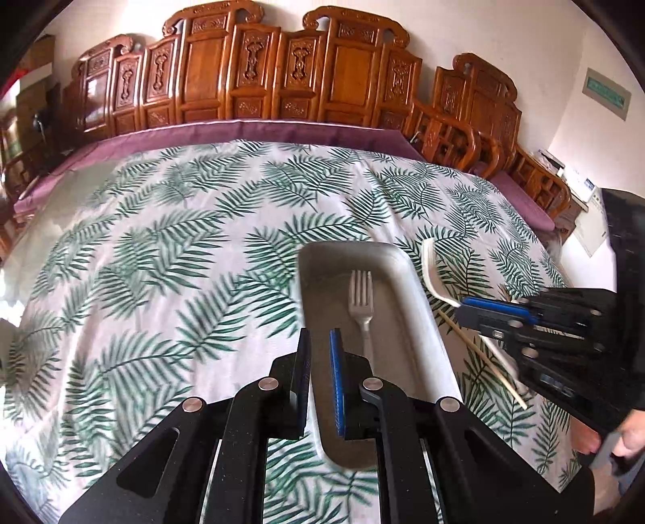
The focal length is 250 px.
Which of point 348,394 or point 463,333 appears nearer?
point 348,394

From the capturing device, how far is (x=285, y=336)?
238 mm

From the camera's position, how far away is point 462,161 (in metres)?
0.687

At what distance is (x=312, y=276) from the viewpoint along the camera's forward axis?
0.886 feet

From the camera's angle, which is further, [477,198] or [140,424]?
[477,198]

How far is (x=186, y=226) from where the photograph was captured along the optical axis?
1.024ft

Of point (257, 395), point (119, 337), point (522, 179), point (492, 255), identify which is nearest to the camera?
point (257, 395)

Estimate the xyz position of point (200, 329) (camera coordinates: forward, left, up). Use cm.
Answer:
(22.5, 12.3, -5.6)

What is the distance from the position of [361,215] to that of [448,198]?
0.251 m

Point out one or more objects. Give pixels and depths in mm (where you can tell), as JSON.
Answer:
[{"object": "cream fork", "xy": [429, 259]}, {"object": "metal fork", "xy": [361, 300], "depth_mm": 266}, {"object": "wooden chopstick", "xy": [483, 358], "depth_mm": 244}, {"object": "grey rectangular tray", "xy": [419, 322], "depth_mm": 233}]

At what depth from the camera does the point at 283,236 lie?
32.5cm

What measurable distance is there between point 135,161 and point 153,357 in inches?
20.08

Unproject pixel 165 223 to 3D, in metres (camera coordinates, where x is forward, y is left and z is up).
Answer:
(0.311, 0.233, 0.076)

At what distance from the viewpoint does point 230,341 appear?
22.4cm

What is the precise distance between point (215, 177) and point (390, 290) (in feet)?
1.173

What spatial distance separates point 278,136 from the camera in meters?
0.823

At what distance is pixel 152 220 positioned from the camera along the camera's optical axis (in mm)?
311

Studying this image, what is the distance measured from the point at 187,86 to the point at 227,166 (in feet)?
2.949
